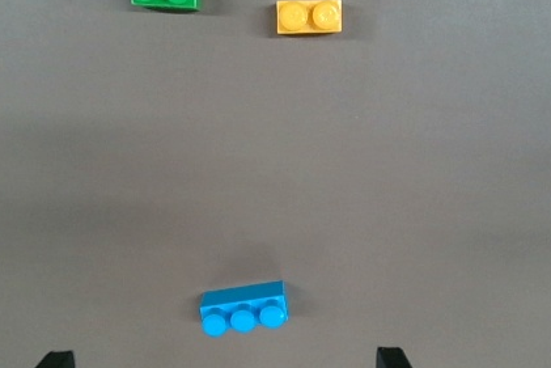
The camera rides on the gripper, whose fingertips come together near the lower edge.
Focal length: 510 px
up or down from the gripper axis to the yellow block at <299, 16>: Up.
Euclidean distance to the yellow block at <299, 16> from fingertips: 15 inches.
